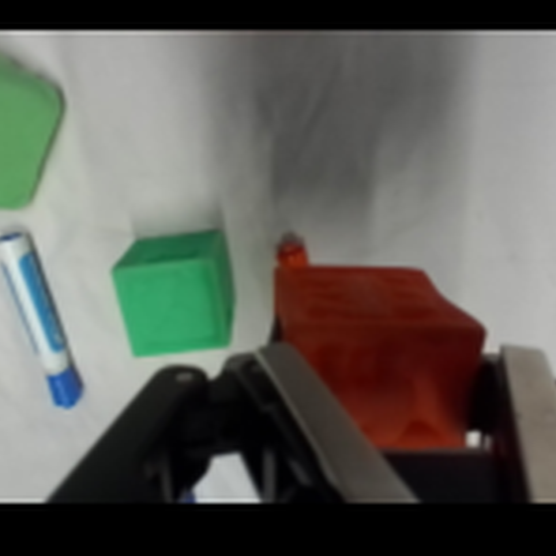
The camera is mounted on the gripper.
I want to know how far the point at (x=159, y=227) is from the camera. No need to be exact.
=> 28 centimetres.
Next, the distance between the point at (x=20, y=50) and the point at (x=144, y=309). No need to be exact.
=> 16 centimetres.
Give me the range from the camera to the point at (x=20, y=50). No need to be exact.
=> 24 centimetres.
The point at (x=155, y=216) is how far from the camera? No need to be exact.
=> 27 centimetres.
